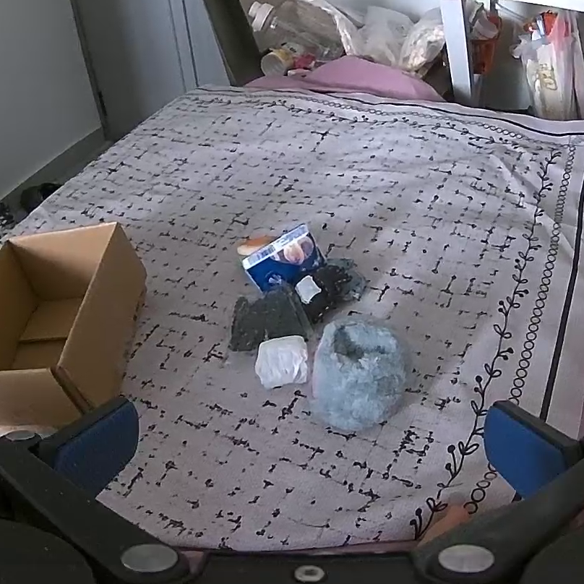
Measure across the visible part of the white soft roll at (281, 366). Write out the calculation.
Actual size ≈ 4.1 cm
Endpoints: (278, 338), (284, 385)
Size in the image = sqrt((284 - 278)^2 + (385 - 338)^2) = 47 px
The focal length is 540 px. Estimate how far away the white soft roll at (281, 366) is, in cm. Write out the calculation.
Distance = focal length * actual size / size in the image = 540 * 4.1 / 47 = 47.1 cm
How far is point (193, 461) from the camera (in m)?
0.41
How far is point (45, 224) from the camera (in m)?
0.71
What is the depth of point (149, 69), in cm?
171.5
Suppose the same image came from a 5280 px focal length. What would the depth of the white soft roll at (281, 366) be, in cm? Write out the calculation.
Distance = focal length * actual size / size in the image = 5280 * 4.1 / 47 = 460.6 cm
